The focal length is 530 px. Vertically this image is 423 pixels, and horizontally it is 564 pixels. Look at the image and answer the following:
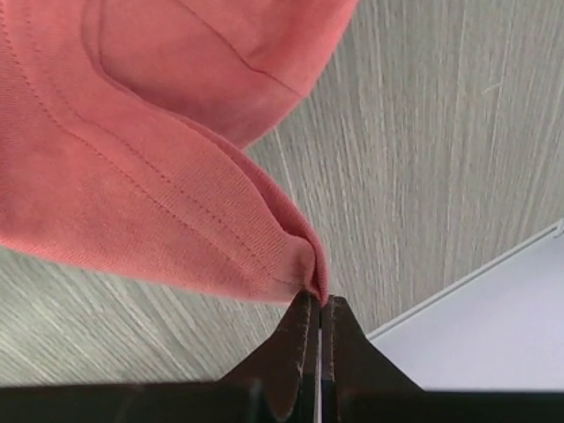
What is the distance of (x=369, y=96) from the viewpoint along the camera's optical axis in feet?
0.772

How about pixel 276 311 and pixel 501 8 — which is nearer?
pixel 501 8

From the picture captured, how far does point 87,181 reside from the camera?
16.1 centimetres

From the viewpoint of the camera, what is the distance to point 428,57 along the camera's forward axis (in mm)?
236

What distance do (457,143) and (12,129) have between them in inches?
8.54

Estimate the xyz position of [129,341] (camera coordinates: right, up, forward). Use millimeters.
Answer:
(-75, -64, 265)

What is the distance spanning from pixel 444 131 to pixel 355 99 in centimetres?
6.9

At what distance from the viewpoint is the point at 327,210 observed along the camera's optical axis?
271mm

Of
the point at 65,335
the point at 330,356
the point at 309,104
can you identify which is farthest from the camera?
the point at 65,335

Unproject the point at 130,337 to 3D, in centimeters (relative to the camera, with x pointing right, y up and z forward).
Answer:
(-7.3, -6.2, 26.3)

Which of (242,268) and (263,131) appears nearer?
(242,268)

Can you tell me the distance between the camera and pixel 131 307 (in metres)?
0.250

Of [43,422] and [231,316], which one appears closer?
[43,422]

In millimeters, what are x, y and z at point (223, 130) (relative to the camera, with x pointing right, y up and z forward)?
(-19, 27, 184)

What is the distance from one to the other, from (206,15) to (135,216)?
0.069 m

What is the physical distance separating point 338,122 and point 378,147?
3.3cm

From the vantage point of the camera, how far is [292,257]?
0.507ft

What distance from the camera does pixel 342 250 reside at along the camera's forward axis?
300 millimetres

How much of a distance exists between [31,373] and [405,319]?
324mm

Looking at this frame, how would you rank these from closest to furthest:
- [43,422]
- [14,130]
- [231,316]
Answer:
[43,422] → [14,130] → [231,316]

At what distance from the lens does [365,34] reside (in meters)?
0.213

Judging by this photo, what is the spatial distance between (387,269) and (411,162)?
0.284ft

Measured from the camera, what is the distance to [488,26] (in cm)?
24.1
